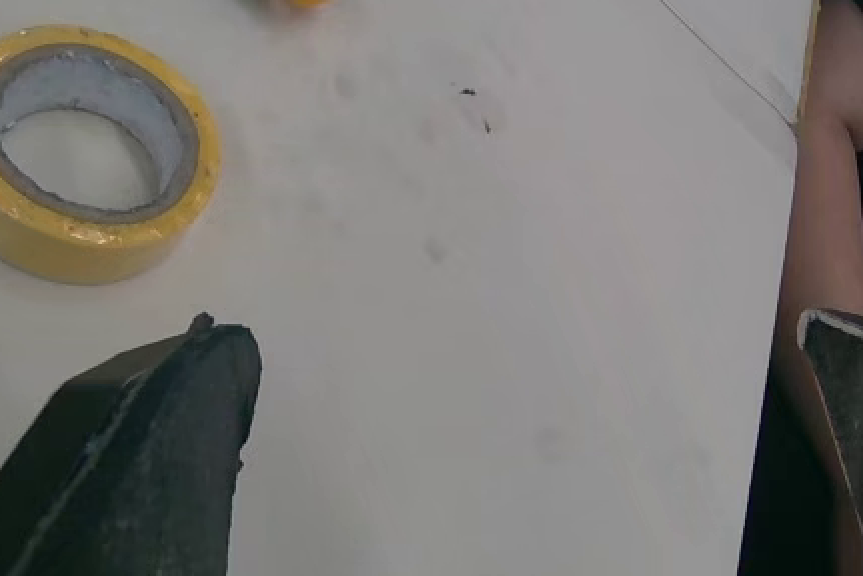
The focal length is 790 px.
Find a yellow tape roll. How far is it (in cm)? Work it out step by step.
Location: (48, 67)
Endpoints: (19, 267), (130, 45)
Apparent size = √((130 − 19)² + (267 − 45)²) = 248 px
Real size ≈ 4.7 cm
Distance = focal length × real size / apparent size = 790 × 4.7 / 248 = 15.0 cm
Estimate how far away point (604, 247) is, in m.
0.222
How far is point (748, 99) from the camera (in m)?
0.300
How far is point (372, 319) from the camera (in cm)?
17.4
